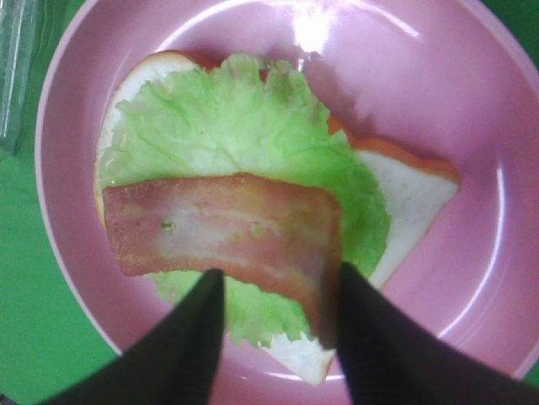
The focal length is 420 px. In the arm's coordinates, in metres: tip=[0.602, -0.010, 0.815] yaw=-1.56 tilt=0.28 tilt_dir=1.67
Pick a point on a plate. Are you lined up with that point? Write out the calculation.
Plate: at (431, 76)
Going straight down, the gripper lands at: (300, 227)
Offset right in the picture ≈ 0.040 m
Offset up in the picture ≈ 0.056 m
Picture right, in the arm's axes = (cos(yaw), sin(yaw)) = (cos(-1.56), sin(-1.56)) = (0.011, -1.000)
Picture up, in the arm's axes = (-sin(yaw), cos(yaw)) = (1.000, 0.011)
Move = offset right × picture right + offset up × picture up = 0.040 × (0.011, -1.000) + 0.056 × (1.000, 0.011) = (0.056, -0.039) m
New position = tip + move = (0.602, -0.010) + (0.056, -0.039) = (0.658, -0.049) m
Length of the move = √(0.056² + (-0.039)²) = 0.068 m
Lined up (within 0.02 m)? 0.068 ≥ 0.02, so no
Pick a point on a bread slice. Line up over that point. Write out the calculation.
Bread slice: at (416, 186)
Going straight down, the gripper lands at: (300, 227)
Offset right in the picture ≈ 0.039 m
Offset up in the picture ≈ 0.022 m
Picture right, in the arm's axes = (cos(yaw), sin(yaw)) = (cos(-1.56), sin(-1.56)) = (0.011, -1.000)
Picture up, in the arm's axes = (-sin(yaw), cos(yaw)) = (1.000, 0.011)
Move = offset right × picture right + offset up × picture up = 0.039 × (0.011, -1.000) + 0.022 × (1.000, 0.011) = (0.022, -0.039) m
New position = tip + move = (0.602, -0.010) + (0.022, -0.039) = (0.624, -0.049) m
Length of the move = √(0.022² + (-0.039)²) = 0.045 m
Already lined up (within 0.02 m)? 0.045 ≥ 0.02, so no
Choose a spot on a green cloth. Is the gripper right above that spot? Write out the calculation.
Green cloth: at (45, 329)
Going straight down, the gripper lands at: (300, 227)
Offset right in the picture ≈ -0.163 m
Offset up in the picture ≈ -0.111 m
Picture right, in the arm's axes = (cos(yaw), sin(yaw)) = (cos(-1.56), sin(-1.56)) = (0.011, -1.000)
Picture up, in the arm's axes = (-sin(yaw), cos(yaw)) = (1.000, 0.011)
Move = offset right × picture right + offset up × picture up = -0.163 × (0.011, -1.000) + (-0.111) × (1.000, 0.011) = (-0.113, 0.162) m
New position = tip + move = (0.602, -0.010) + (-0.113, 0.162) = (0.489, 0.152) m
Length of the move = √((-0.113)² + 0.162²) = 0.198 m
Lined up (within 0.02 m)? 0.198 ≥ 0.02, so no
